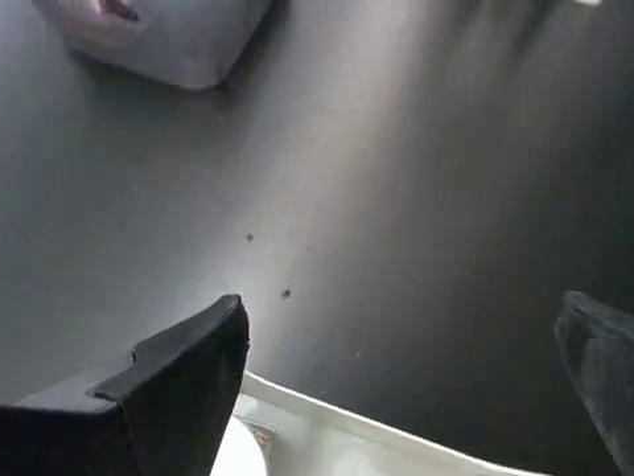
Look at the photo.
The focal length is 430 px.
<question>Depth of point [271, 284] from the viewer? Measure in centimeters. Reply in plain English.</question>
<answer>Looking through the camera, point [271, 284] is about 27.2 centimeters away.</answer>
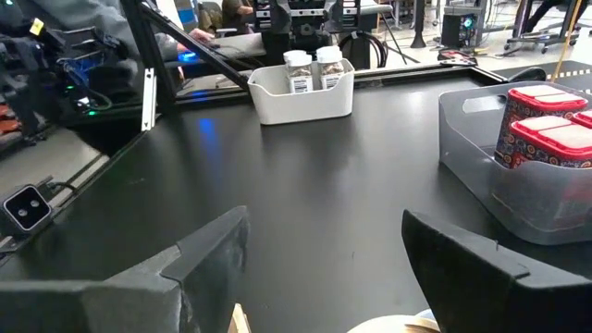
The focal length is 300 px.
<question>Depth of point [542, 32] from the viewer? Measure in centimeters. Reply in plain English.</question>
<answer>Looking through the camera, point [542, 32] is about 354.1 centimeters away.</answer>
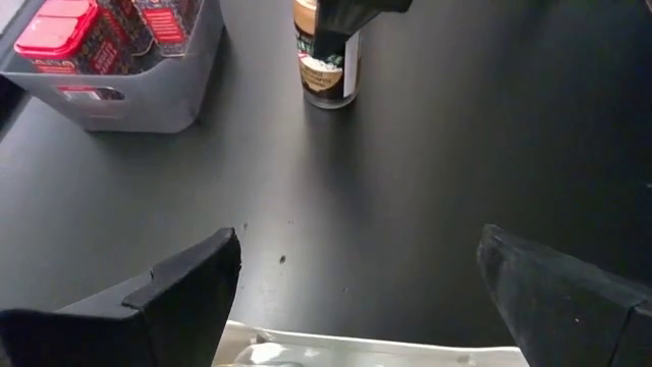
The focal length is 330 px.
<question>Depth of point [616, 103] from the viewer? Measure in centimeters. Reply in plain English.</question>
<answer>Looking through the camera, point [616, 103] is about 34.0 centimeters away.</answer>
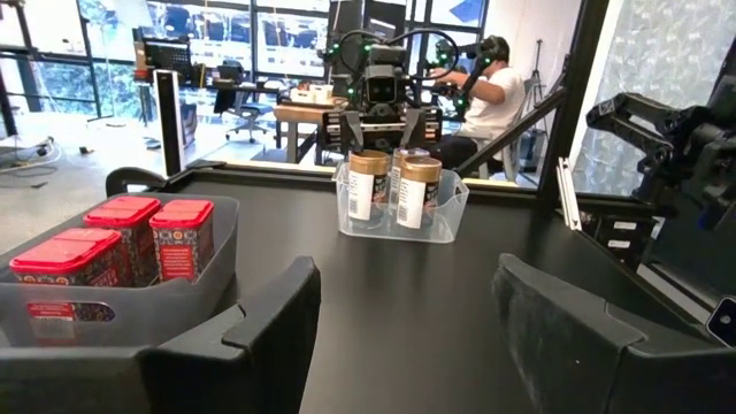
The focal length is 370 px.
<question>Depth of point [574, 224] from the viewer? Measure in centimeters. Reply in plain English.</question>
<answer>Looking through the camera, point [574, 224] is about 56.9 centimeters away.</answer>
